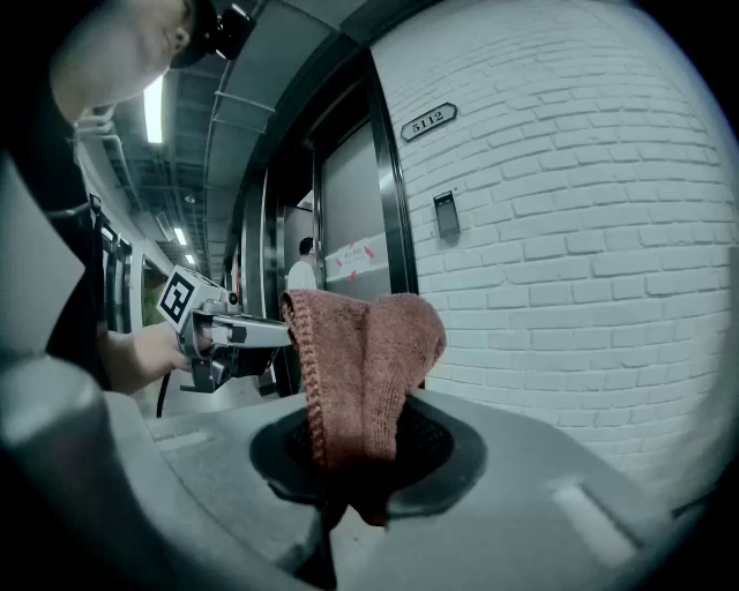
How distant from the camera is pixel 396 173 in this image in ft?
2.09

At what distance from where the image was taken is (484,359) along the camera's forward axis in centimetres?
48.0

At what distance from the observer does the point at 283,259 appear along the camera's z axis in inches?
80.44

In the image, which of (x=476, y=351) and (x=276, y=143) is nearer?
(x=476, y=351)

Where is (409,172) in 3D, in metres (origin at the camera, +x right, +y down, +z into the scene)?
(0.160, -0.504, 0.624)

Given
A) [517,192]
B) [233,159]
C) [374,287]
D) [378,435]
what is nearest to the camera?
[378,435]

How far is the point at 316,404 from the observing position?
0.07 m

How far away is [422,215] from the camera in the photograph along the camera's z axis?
608 millimetres

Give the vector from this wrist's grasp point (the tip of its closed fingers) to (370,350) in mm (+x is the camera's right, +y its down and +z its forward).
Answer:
(7, -27, -28)

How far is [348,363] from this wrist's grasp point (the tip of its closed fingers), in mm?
37

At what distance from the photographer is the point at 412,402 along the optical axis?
0.07m

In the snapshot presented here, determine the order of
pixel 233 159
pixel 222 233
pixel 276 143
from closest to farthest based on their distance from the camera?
pixel 233 159, pixel 276 143, pixel 222 233

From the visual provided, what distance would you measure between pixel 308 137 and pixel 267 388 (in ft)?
10.75

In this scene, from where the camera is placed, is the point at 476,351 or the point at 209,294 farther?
the point at 476,351

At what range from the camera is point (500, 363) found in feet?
1.46

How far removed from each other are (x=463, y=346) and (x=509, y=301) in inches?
8.08

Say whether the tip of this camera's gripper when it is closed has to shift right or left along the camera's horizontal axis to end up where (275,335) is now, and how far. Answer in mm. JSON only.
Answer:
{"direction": "left", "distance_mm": 103}

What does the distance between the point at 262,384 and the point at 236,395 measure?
54.0cm

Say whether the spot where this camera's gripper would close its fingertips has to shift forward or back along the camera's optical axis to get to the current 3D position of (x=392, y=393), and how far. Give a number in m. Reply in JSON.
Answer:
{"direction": "back", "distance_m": 0.035}

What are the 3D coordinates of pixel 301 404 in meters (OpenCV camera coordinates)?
(-0.033, 0.053, 0.073)

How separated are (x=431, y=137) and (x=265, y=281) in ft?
7.08

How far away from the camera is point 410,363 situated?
7.3cm

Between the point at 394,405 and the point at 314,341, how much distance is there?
0.152 feet

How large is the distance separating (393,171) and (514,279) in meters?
0.61

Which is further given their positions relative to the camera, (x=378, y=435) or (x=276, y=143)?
(x=276, y=143)

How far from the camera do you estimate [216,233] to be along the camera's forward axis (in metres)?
3.40

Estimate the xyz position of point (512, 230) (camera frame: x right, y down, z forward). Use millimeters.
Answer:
(412, -189, 410)
